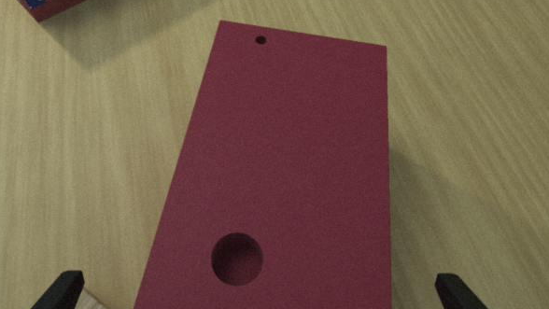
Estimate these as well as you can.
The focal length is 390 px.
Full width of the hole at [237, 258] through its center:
19 mm
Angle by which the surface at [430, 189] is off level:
0°
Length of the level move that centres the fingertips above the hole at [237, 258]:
15 mm
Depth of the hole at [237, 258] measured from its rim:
15 mm
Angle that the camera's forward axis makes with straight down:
29°
